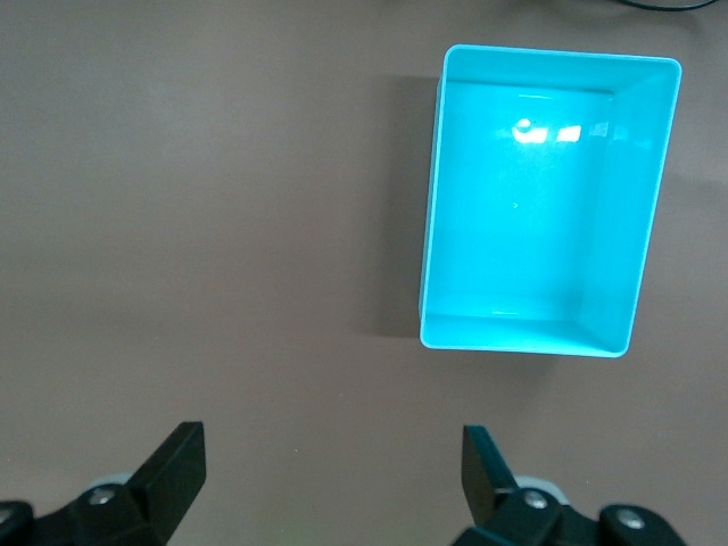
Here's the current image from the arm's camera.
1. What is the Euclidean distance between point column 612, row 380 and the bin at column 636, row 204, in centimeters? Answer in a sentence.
The vector from point column 612, row 380 to the bin at column 636, row 204 has a length of 26.5 cm.
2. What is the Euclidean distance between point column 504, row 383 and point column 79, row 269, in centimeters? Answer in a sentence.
The vector from point column 504, row 383 to point column 79, row 269 has a length of 60.2 cm.
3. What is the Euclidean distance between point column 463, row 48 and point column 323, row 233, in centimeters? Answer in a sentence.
The vector from point column 463, row 48 to point column 323, row 233 has a length of 26.9 cm.
